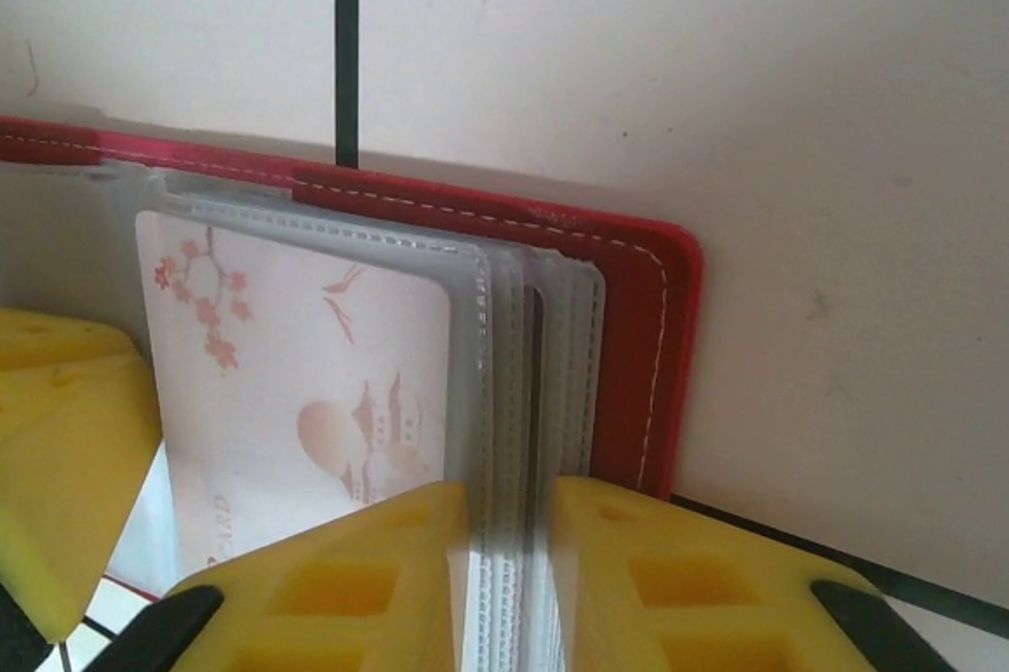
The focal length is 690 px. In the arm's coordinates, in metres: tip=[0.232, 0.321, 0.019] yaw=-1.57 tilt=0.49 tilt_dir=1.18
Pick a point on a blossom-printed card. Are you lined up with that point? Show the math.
Blossom-printed card: pixel (301, 359)
Where the gripper would land: (512, 515)
Error right in the image ≈ -0.031 m
Error up in the image ≈ 0.019 m
Image right, in the arm's axes = (cos(yaw), sin(yaw)) = (cos(-1.57), sin(-1.57)) = (0.001, -1.000)
Image up, in the arm's axes = (-sin(yaw), cos(yaw)) = (1.000, 0.001)
Move = error right * image right + error up * image up = -0.031 * (0.001, -1.000) + 0.019 * (1.000, 0.001) = (0.019, 0.031) m
New position = tip + move = (0.232, 0.321) + (0.019, 0.031) = (0.251, 0.352) m
Length of the move = sqrt(0.019^2 + 0.031^2) = 0.036 m
Lined up (within 0.02 m)? 0.036 >= 0.02, so no
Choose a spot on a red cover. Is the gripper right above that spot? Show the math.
Red cover: pixel (649, 262)
Where the gripper would land: (512, 515)
Error right in the image ≈ 0.015 m
Error up in the image ≈ 0.036 m
Image right, in the arm's axes = (cos(yaw), sin(yaw)) = (cos(-1.57), sin(-1.57)) = (0.001, -1.000)
Image up, in the arm's axes = (-sin(yaw), cos(yaw)) = (1.000, 0.001)
Move = error right * image right + error up * image up = 0.015 * (0.001, -1.000) + 0.036 * (1.000, 0.001) = (0.036, -0.015) m
New position = tip + move = (0.232, 0.321) + (0.036, -0.015) = (0.268, 0.306) m
Length of the move = sqrt(0.036^2 + (-0.015)^2) = 0.039 m
Lined up (within 0.02 m)? 0.039 >= 0.02, so no
